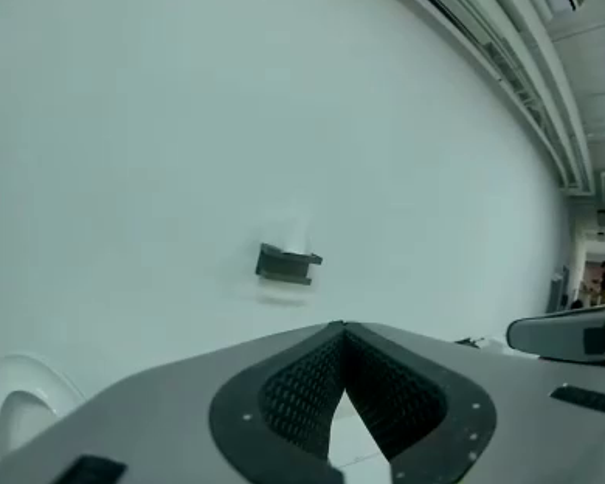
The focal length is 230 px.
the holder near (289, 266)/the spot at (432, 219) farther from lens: spot at (432, 219)
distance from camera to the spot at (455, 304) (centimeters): 118.7
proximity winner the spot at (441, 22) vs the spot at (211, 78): spot at (211, 78)
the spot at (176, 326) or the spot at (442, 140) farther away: spot at (442, 140)
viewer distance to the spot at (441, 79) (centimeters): 95.0
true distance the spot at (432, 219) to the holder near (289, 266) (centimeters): 73.7
